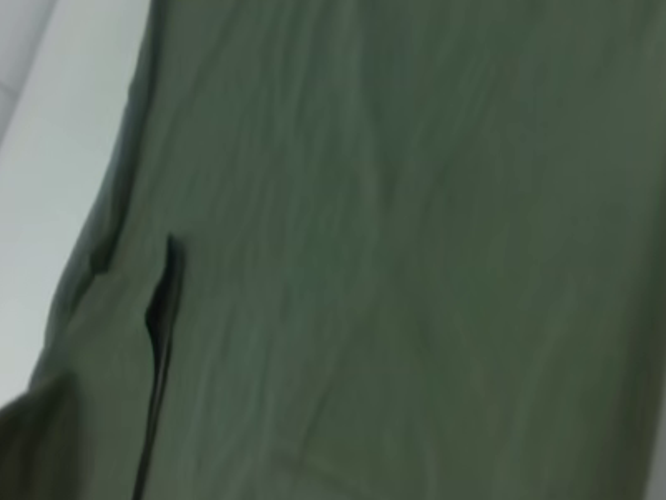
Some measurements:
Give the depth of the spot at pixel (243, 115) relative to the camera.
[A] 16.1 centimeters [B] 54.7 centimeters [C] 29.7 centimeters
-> [B]
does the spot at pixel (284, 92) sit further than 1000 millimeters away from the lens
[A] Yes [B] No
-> [B]
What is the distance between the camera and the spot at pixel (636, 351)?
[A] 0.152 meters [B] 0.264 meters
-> [B]
